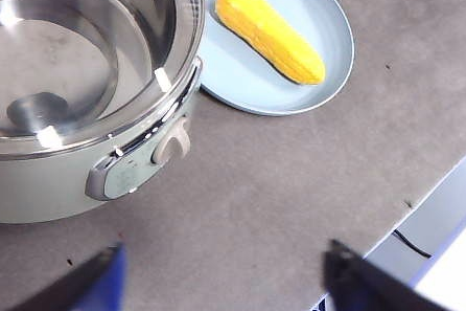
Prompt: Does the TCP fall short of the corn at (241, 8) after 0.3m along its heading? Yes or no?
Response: Yes

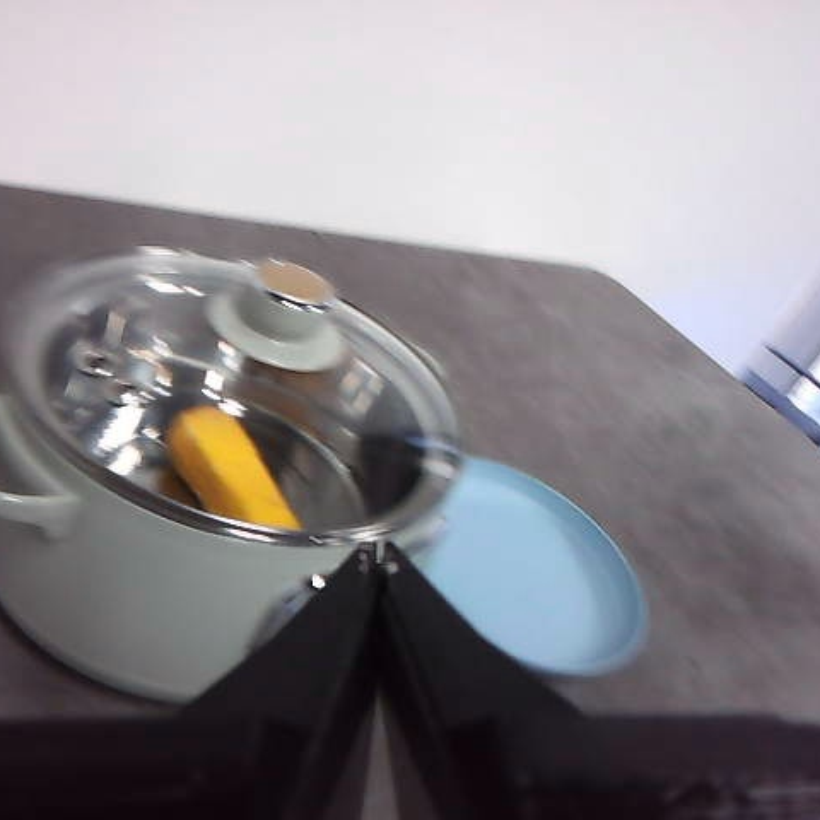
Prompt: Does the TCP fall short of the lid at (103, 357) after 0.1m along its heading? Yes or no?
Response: Yes

